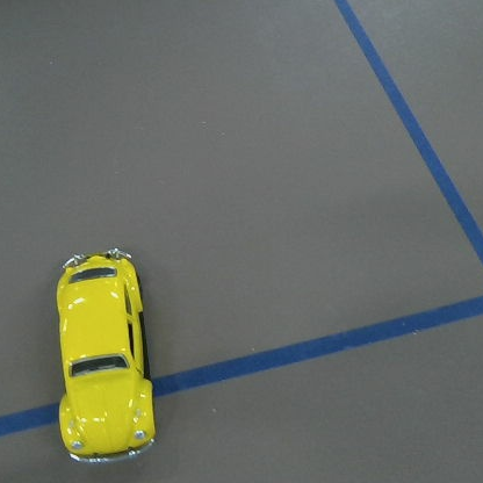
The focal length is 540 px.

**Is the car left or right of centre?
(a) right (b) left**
b

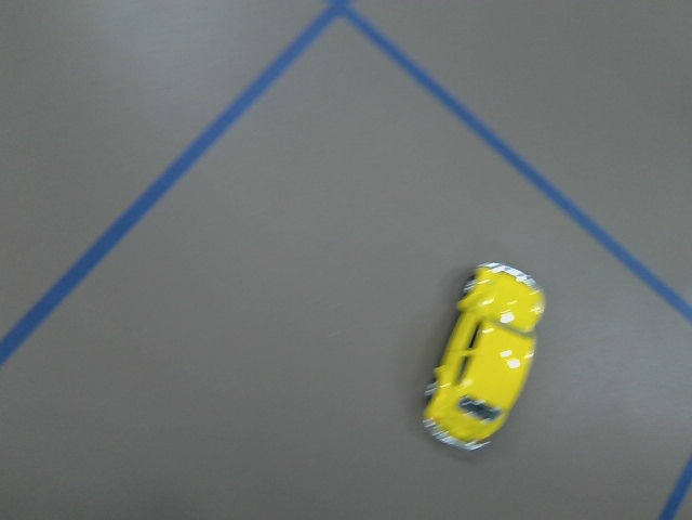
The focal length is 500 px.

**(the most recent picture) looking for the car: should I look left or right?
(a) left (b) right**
b

